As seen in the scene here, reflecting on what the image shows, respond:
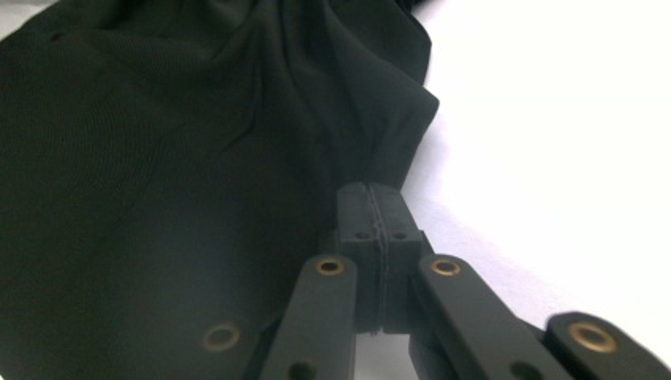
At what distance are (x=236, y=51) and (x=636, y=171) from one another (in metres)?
0.176

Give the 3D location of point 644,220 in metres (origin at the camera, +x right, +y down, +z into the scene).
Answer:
(0.109, 0.011, 0.121)

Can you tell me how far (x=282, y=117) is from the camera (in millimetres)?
141

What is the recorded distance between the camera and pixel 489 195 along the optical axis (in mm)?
129

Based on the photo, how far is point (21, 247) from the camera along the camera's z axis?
0.112 metres

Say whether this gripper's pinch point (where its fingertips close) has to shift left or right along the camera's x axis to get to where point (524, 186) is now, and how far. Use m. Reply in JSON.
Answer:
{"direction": "right", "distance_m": 0.063}

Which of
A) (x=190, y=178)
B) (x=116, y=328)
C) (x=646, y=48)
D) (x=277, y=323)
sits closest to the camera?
(x=277, y=323)

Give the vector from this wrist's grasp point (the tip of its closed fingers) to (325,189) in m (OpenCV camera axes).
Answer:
(-0.012, -0.007, 0.007)

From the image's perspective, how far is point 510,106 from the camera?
14.6cm

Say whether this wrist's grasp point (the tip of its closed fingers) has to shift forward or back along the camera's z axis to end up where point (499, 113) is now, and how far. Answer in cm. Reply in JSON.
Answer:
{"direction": "forward", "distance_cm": 3.3}

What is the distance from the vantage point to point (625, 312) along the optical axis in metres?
0.108

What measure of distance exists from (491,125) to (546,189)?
33 millimetres

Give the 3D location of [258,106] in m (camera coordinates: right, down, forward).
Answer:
(-0.033, -0.036, 0.149)

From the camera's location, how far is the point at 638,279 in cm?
11.2

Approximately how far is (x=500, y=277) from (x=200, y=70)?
155 mm

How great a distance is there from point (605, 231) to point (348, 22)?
0.144 m

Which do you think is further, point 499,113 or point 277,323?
point 499,113

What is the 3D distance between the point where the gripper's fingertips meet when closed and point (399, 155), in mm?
23

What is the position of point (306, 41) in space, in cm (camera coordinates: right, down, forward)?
(-1.4, -7.1, 16.5)

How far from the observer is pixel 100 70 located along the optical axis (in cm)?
16.5

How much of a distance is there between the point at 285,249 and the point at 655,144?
0.148 m

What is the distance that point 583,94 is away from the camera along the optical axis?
147mm

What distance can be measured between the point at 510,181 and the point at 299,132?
0.083 meters

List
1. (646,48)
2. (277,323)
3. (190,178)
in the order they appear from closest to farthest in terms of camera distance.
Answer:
(277,323) → (190,178) → (646,48)

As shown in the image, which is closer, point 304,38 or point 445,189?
point 445,189

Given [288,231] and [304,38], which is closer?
[288,231]

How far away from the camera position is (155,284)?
102 millimetres
